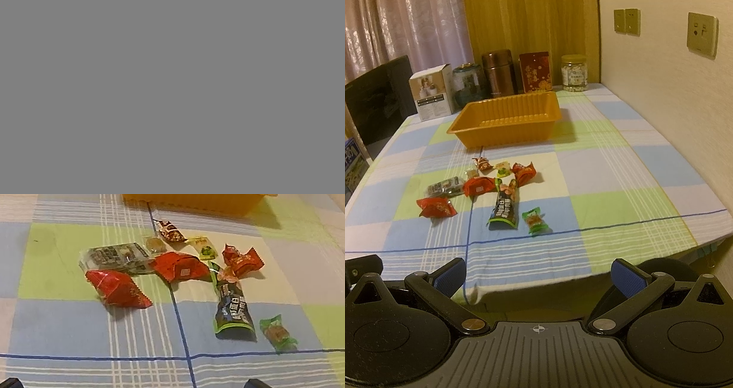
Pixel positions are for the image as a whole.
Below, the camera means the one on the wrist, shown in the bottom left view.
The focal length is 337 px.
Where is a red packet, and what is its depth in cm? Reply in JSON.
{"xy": [118, 287], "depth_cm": 33.3}
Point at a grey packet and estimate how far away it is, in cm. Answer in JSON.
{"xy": [114, 258], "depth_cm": 38.3}
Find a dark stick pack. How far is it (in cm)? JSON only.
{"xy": [234, 310], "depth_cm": 35.8}
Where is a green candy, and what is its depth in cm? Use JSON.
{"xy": [277, 333], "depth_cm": 34.3}
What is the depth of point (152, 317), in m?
0.359
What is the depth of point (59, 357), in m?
0.306
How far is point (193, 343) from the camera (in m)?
0.339
